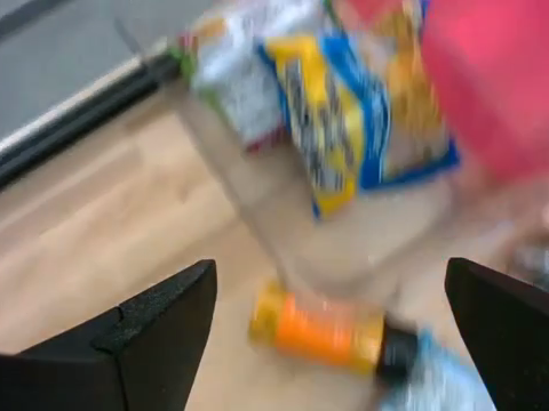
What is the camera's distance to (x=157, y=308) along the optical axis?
0.247ft

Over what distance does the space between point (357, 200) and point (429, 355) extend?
128 mm

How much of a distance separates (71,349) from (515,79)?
368 millimetres

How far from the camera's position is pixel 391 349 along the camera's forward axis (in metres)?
0.24

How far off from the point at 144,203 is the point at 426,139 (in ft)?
0.76

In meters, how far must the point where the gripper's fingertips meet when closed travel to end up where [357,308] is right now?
0.20

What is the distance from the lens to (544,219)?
0.29m

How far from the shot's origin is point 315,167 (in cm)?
24.4

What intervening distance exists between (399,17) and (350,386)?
263mm

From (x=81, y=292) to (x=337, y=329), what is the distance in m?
0.21

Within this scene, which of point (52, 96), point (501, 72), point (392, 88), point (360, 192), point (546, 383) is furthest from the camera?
point (52, 96)

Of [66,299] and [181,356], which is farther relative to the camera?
[66,299]

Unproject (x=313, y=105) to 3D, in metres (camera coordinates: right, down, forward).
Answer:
(0.025, -0.062, 0.229)

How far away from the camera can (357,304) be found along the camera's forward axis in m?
0.29

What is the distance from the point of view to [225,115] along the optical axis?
28.7 centimetres

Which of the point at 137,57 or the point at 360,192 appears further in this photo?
the point at 137,57

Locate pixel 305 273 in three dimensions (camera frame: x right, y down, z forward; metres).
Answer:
(0.026, 0.055, 0.297)

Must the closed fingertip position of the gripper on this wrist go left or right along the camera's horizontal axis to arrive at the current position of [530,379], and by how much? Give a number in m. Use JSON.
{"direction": "right", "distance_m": 0.034}

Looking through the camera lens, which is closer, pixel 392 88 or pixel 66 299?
pixel 392 88

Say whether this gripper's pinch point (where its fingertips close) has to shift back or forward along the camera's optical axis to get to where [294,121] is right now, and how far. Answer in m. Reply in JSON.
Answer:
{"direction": "forward", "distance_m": 0.130}

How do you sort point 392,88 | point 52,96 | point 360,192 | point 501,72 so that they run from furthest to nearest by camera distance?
1. point 52,96
2. point 501,72
3. point 360,192
4. point 392,88

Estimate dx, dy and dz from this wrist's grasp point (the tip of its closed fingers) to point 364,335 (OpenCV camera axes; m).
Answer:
(0.042, 0.065, 0.130)

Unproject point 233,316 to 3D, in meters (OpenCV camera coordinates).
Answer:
(-0.032, 0.089, 0.296)

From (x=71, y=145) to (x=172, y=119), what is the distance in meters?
0.09

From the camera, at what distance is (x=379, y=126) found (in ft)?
0.77

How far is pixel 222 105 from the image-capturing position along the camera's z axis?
28.1 cm

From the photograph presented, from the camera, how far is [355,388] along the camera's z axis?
0.914ft
